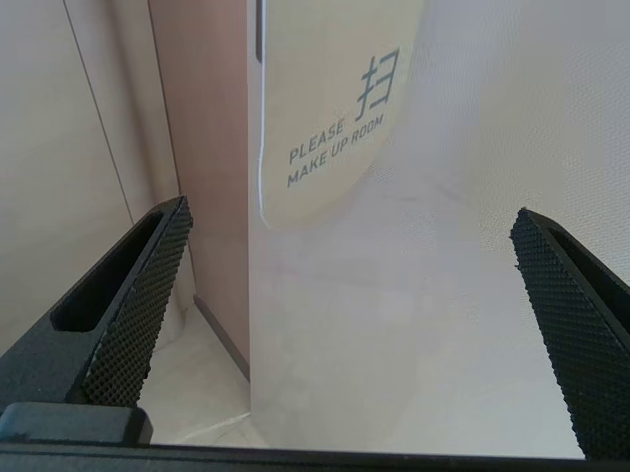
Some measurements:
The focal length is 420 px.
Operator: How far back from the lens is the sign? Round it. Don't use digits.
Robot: six inches
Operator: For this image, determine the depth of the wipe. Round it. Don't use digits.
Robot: not visible
